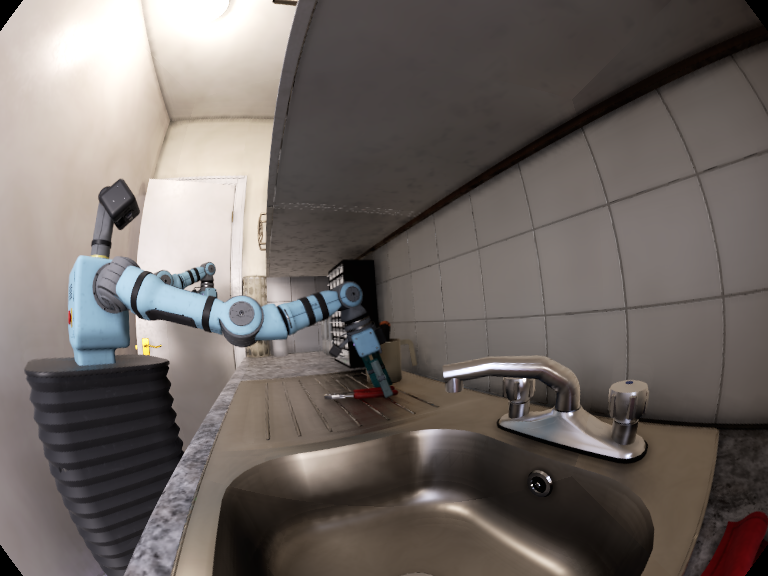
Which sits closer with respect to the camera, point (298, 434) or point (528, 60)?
point (528, 60)

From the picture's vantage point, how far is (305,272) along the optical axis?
5.164 ft

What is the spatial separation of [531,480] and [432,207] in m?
0.653

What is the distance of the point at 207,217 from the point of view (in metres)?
1.443

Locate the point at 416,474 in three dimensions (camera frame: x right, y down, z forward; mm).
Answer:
(55, 315, 395)

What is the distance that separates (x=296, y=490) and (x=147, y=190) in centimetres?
180.9

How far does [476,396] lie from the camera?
0.547 m

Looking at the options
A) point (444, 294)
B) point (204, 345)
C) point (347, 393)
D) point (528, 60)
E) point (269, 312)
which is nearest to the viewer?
point (528, 60)

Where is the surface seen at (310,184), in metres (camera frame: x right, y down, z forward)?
(-0.154, -0.217, 0.543)

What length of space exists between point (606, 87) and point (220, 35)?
5.700 feet

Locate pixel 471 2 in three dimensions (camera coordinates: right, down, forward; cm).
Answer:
(8.4, -27.5, 15.6)

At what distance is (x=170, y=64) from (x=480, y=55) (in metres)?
1.873

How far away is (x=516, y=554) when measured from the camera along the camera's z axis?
0.215 meters

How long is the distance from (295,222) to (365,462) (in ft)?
2.096

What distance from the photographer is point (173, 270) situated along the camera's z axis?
128.8cm

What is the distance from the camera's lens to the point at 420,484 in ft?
1.285

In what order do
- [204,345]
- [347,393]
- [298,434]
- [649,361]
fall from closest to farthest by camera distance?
1. [649,361]
2. [298,434]
3. [347,393]
4. [204,345]

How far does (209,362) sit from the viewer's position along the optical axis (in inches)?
53.57

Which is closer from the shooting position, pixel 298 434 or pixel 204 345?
pixel 298 434

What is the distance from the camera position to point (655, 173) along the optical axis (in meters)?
0.226

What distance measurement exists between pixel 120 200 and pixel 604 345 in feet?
3.529

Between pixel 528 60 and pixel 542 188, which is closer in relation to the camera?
pixel 528 60

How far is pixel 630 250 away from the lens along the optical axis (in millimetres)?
282
